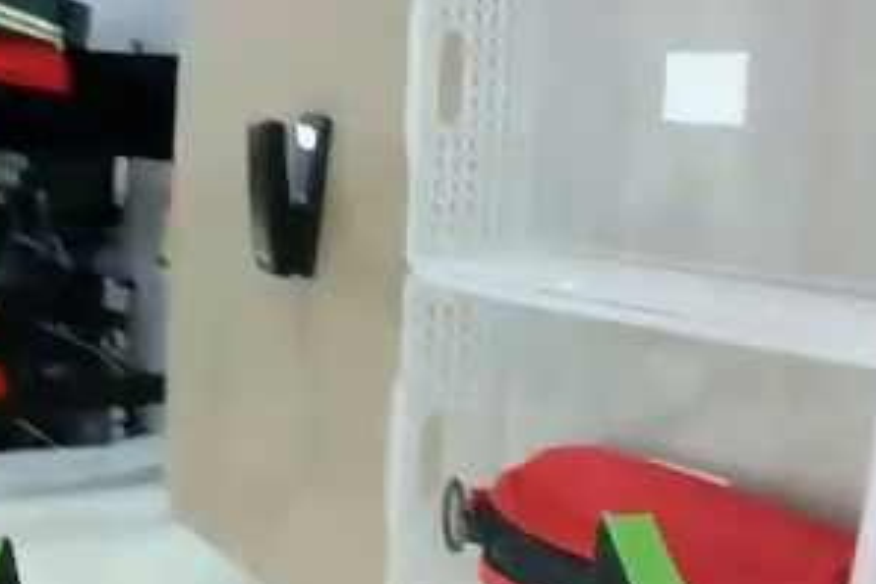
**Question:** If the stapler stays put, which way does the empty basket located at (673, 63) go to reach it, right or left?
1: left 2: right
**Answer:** 1

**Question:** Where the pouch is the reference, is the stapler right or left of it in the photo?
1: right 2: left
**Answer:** 2

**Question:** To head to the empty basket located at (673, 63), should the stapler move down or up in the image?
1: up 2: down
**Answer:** 1

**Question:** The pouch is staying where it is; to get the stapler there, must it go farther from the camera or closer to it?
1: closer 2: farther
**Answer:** 1

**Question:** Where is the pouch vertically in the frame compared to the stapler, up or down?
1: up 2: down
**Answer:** 2

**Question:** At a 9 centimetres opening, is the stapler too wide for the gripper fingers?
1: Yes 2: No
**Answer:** 2

